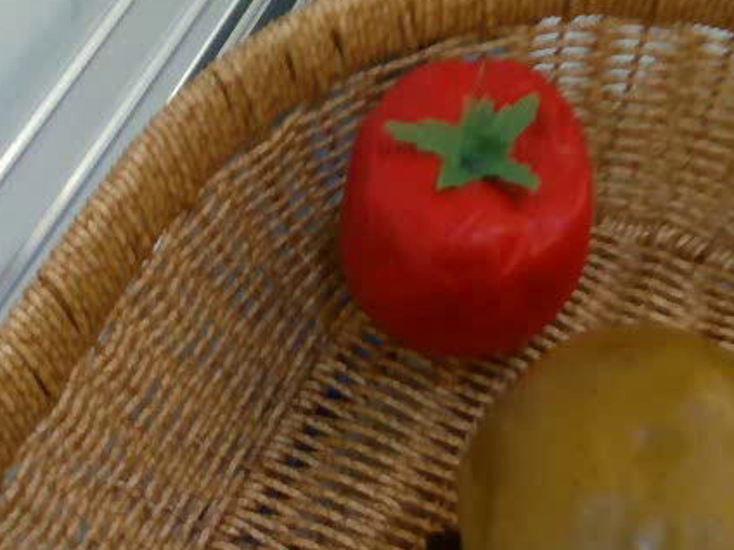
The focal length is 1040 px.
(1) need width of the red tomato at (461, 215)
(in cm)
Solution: 6.5 centimetres.
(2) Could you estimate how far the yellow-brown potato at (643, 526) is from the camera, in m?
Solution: 0.141 metres.
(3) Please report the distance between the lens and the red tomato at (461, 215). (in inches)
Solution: 10.1 inches.
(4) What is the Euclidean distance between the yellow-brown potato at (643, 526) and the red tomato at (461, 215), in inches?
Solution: 5.2 inches.
